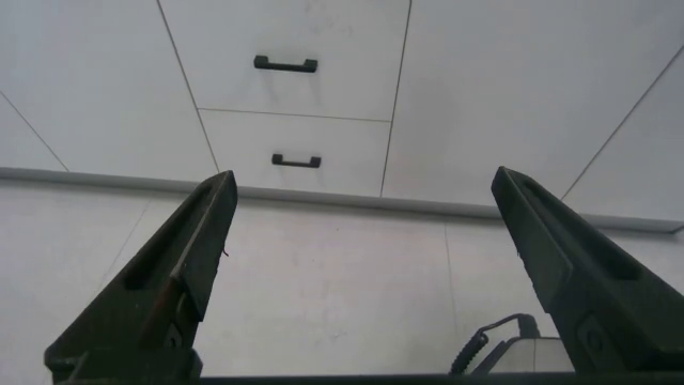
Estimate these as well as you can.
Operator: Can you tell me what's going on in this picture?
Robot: Two dark gripper fingers frame a view of a pale floor and white cabinets with two dark-handled drawers, with part of a pale object and a black ridged cable-like piece at the bottom right.
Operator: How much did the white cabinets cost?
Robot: The photo can't tell us what the cabinets cost.
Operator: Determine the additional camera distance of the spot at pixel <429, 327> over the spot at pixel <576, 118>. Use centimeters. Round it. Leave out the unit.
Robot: 12
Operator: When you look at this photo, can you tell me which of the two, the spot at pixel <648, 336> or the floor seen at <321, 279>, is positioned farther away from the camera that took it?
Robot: floor seen at <321, 279>
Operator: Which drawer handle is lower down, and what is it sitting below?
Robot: The smaller-looking handle, below the other dark handle
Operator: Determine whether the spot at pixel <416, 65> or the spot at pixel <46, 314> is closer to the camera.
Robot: spot at pixel <416, 65>
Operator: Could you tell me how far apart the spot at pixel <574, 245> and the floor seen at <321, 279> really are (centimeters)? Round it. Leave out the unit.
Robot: 73
